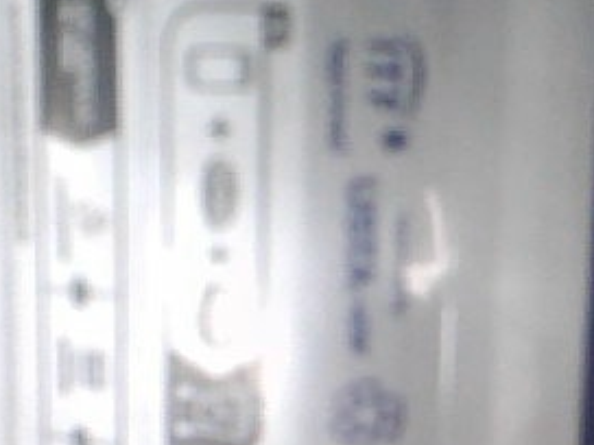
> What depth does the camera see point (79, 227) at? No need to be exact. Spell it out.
Sixty-five millimetres
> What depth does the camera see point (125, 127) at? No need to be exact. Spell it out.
Sixty-three millimetres
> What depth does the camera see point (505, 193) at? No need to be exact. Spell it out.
Sixty-one millimetres
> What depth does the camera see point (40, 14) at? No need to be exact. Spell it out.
Sixty-five millimetres
